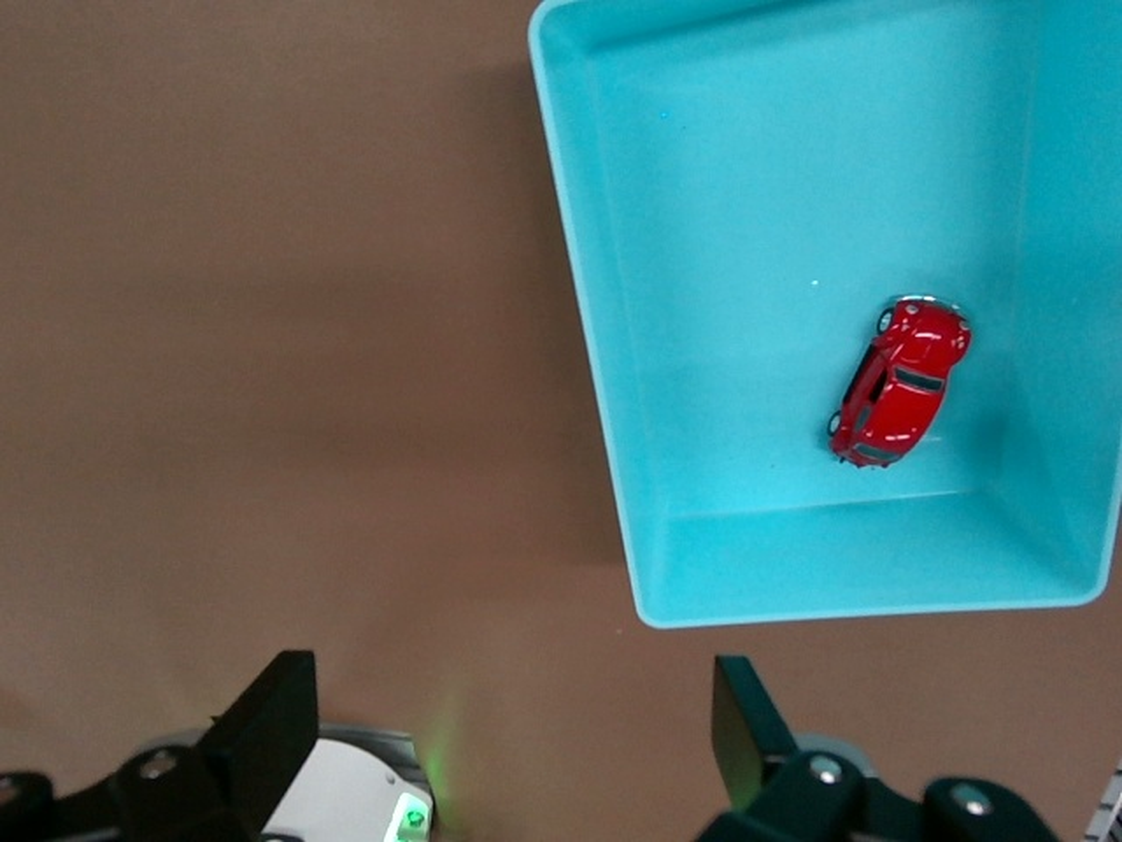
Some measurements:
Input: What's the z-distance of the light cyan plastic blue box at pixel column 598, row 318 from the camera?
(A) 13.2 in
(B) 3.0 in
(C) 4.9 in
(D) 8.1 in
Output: A
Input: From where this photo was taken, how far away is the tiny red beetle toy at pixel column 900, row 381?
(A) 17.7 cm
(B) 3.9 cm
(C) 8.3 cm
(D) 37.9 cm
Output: D
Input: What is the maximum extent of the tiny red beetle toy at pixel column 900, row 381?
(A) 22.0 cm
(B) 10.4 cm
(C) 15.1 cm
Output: B
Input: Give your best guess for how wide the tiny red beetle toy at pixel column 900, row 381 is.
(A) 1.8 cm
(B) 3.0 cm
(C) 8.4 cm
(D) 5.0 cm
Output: D
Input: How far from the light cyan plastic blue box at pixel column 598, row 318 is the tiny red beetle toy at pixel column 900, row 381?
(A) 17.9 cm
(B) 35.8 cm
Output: A
